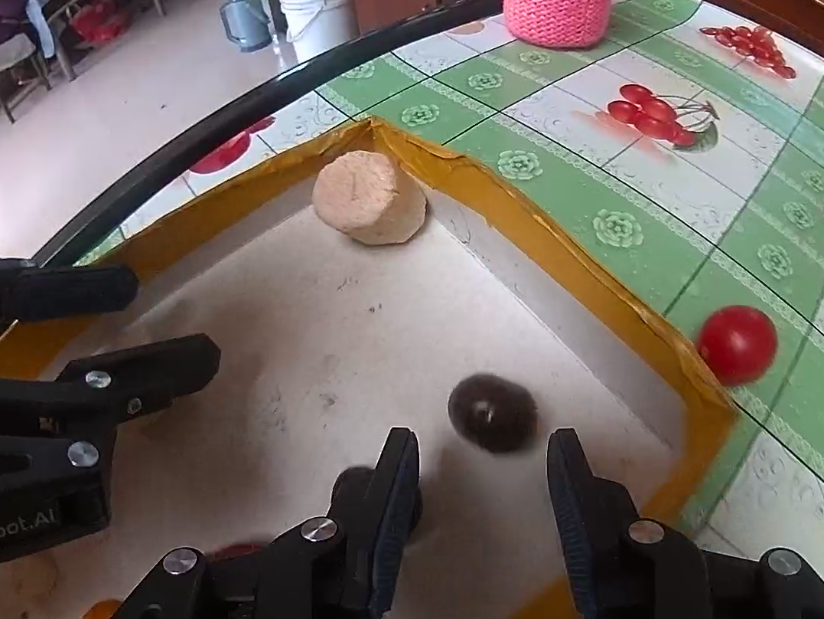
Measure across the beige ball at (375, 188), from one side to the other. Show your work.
Actual span ≈ 3.3 cm
Edge pixels: (350, 236), (391, 159)
Span in the image = √((391 − 350)² + (236 − 159)²) = 87 px
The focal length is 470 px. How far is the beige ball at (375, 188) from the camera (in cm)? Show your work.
Distance = focal length × actual span / span in the image = 470 × 3.3 / 87 = 17.8 cm
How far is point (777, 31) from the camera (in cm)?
72.5
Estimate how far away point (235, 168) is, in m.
0.219
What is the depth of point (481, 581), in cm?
12.5
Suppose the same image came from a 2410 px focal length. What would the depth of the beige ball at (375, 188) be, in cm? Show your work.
Distance = focal length × actual span / span in the image = 2410 × 3.3 / 87 = 91.4 cm
